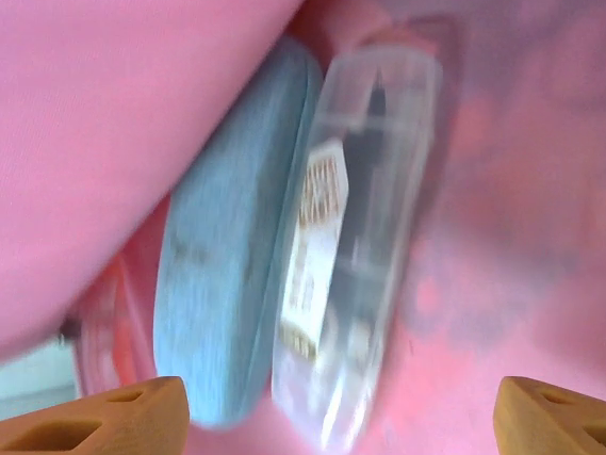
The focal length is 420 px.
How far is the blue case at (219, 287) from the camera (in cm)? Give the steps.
Actual size ≈ 14.3 cm
Edges: (195, 423), (258, 71)
Size in the image = √((258 − 195)² + (423 − 71)²) = 358 px
Distance from the camera = focal length × actual size / size in the image = 420 × 14.3 / 358 = 16.8 cm
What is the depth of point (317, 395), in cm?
14.9
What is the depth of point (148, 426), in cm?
7.8
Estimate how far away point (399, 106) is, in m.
0.133
